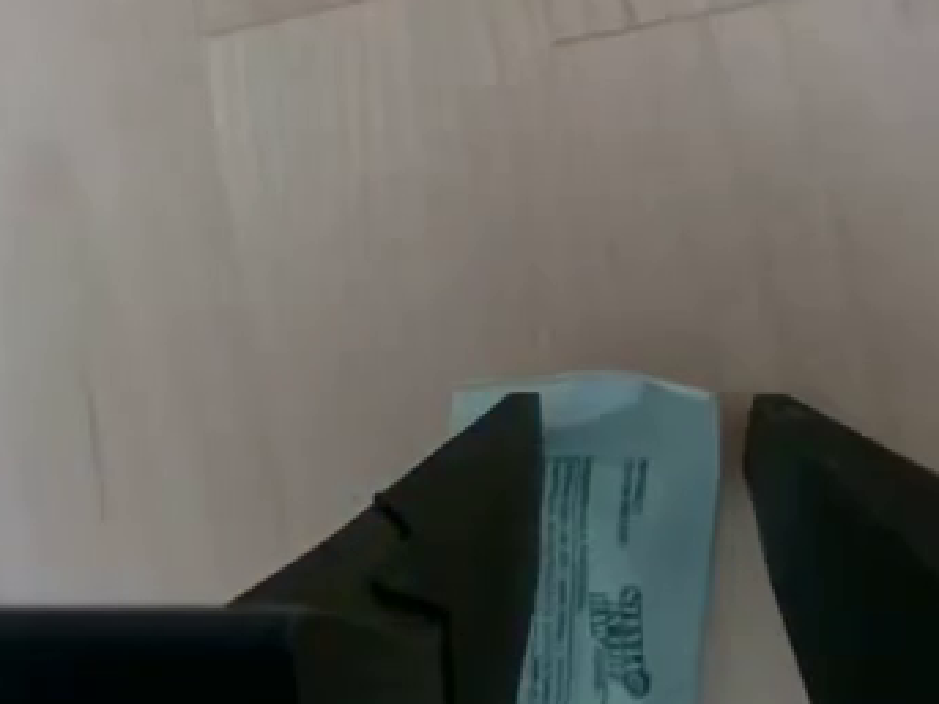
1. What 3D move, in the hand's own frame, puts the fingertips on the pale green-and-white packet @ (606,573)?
5 millimetres to the left / 18 millimetres down / 4 millimetres back
